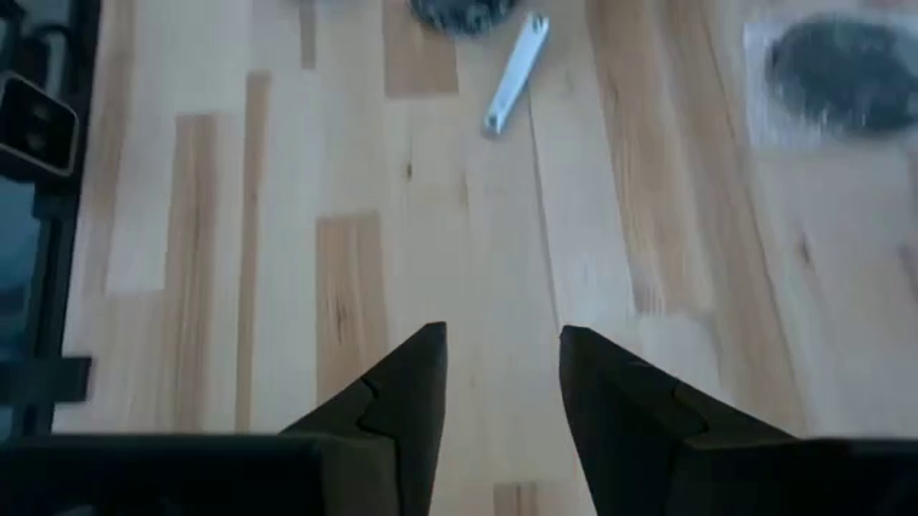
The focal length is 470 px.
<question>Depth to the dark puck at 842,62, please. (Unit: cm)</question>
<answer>about 28.8 centimetres</answer>
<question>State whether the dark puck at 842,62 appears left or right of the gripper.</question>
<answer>right</answer>
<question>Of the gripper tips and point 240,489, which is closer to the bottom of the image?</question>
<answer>point 240,489</answer>
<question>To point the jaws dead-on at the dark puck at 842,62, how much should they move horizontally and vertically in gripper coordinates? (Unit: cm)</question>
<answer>22.7 centimetres to the right and 7.0 centimetres up</answer>
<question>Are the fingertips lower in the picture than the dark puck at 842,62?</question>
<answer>yes</answer>
